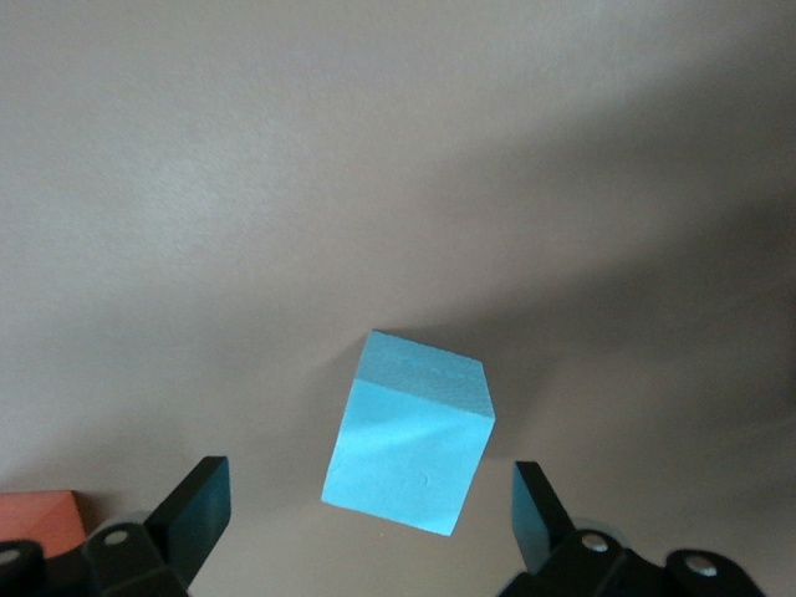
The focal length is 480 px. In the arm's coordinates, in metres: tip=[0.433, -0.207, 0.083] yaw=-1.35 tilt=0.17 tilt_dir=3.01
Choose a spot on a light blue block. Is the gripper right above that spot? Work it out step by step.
Light blue block: at (418, 419)
Where the gripper would land: (381, 437)
Error right in the picture ≈ 0.016 m
Error up in the picture ≈ 0.008 m
Picture right, in the arm's axes = (cos(yaw), sin(yaw)) = (cos(-1.35), sin(-1.35)) = (0.219, -0.976)
Picture up, in the arm's axes = (-sin(yaw), cos(yaw)) = (0.976, 0.219)
Move = error right * picture right + error up * picture up = 0.016 * (0.219, -0.976) + 0.008 * (0.976, 0.219) = (0.011, -0.014) m
New position = tip + move = (0.433, -0.207) + (0.011, -0.014) = (0.444, -0.221) m
Length of the move = sqrt(0.011^2 + (-0.014)^2) = 0.018 m
Lined up (within 0.02 m)? 0.018 < 0.02, so yes
